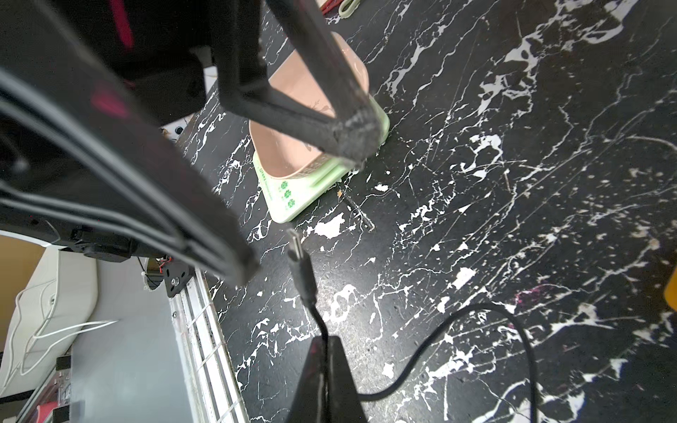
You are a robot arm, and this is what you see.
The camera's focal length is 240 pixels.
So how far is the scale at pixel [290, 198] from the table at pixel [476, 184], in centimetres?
20.3 cm
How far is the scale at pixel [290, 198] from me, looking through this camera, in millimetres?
300 mm
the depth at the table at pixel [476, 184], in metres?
0.215 m
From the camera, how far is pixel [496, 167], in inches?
8.2 in
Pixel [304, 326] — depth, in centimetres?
27.3 cm
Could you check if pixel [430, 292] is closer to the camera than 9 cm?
No
